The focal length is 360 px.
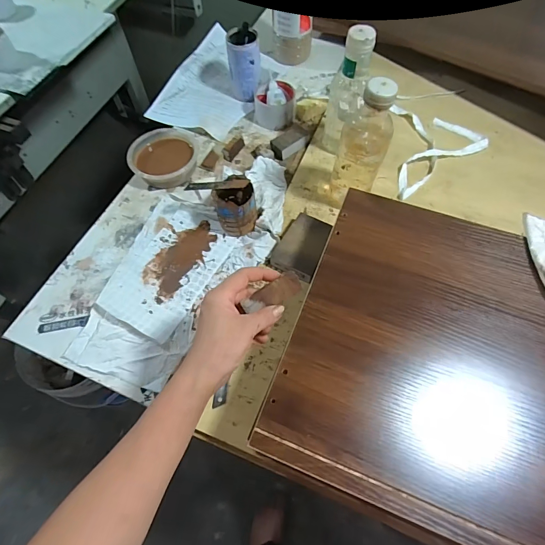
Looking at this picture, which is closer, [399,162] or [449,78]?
[399,162]

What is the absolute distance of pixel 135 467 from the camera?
30.9cm

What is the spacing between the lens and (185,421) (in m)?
0.332

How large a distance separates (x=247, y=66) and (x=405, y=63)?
0.359 meters

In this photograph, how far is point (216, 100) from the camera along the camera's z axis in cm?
79.1

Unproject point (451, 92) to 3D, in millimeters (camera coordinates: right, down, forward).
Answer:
(372, -374, 742)

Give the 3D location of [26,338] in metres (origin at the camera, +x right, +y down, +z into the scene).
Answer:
(-0.365, 0.098, 0.530)

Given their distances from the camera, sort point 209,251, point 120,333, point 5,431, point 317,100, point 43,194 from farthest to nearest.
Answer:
point 43,194, point 5,431, point 317,100, point 209,251, point 120,333

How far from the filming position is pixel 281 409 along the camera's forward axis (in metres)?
0.362

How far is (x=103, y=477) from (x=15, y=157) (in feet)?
4.334

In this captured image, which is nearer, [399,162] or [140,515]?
[140,515]

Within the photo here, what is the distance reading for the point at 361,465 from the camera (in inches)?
13.30

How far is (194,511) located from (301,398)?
972 mm

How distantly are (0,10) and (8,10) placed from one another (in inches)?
0.77

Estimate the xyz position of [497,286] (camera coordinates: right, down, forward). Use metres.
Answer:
(0.269, 0.017, 0.427)

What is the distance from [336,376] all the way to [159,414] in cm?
18.0

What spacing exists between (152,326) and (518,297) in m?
0.482

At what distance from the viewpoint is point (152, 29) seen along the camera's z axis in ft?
5.132

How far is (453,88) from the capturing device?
30.06 inches

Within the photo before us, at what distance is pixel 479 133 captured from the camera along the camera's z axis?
0.683 meters

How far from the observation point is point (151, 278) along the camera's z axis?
22.50 inches

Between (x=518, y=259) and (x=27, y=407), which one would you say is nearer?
(x=518, y=259)

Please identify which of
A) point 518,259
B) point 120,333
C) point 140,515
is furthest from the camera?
point 120,333
